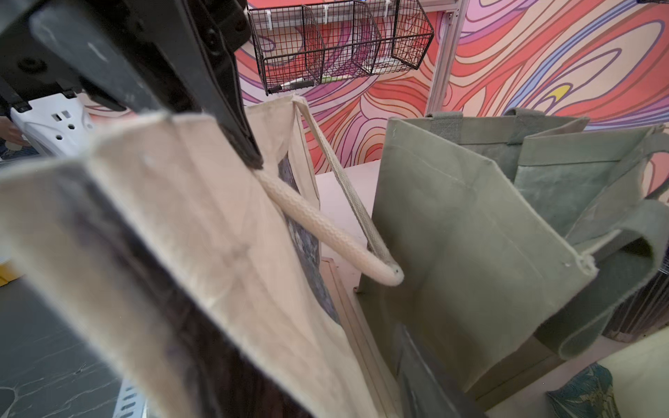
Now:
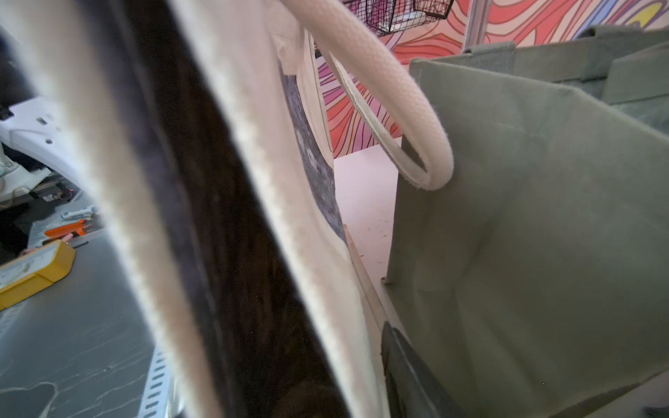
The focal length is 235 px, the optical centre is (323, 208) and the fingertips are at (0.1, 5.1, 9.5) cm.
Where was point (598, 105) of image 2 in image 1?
[503, 177]
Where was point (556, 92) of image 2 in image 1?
[483, 161]
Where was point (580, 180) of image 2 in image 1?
[492, 223]
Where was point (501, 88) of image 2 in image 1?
[450, 151]
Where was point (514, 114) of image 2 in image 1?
[457, 171]
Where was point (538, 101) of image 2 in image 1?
[472, 165]
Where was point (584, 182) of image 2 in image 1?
[493, 224]
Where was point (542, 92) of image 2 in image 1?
[475, 159]
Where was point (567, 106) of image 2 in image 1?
[488, 172]
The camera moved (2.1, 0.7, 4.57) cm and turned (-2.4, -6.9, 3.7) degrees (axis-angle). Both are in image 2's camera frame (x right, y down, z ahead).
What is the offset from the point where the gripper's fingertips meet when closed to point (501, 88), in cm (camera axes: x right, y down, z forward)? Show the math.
In image 1: (450, 151)
Lens distortion: small
With the camera's turn undone = (450, 151) rotated by (2.4, 6.9, -3.7) degrees = (486, 126)
Disparity in y = 126 - 88 = 38 px
Pixels from centre = 126 - 208 = -82 px
Depth = (focal length * move down - pixels from centre * move ahead) / disparity = (235 * 0.7 - (-82) * 4.57) / 38 = (164.5 - (-374.74)) / 38 = 539.24 / 38 = 14.2 cm
Right of the camera ~ 10.8 cm
Down from the camera ~ -6.8 cm
From the fingertips = (right, down, depth) - fingertips = (10.8, -6.8, 14.2) - (0.1, 5.1, 9.5) = (10.7, -11.9, 4.7) cm
Between the fingers? no
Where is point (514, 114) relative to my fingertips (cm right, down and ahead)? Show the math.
In image 1: (457, 171)
Lens distortion: small
With the camera's turn undone = (457, 171) rotated by (2.4, 6.9, -3.7) degrees = (496, 147)
Disparity in y = 147 - 114 = 33 px
Pixels from centre = 147 - 208 = -61 px
Depth = (focal length * move down - pixels from centre * move ahead) / disparity = (235 * 0.7 - (-61) * 4.57) / 33 = (164.5 - (-278.77)) / 33 = 443.27 / 33 = 13.4 cm
Right of the camera ~ 10.9 cm
Down from the camera ~ -5.0 cm
From the fingertips = (right, down, depth) - fingertips = (10.9, -5.0, 13.4) - (0.1, 5.1, 9.5) = (10.8, -10.1, 3.9) cm
Between the fingers? no
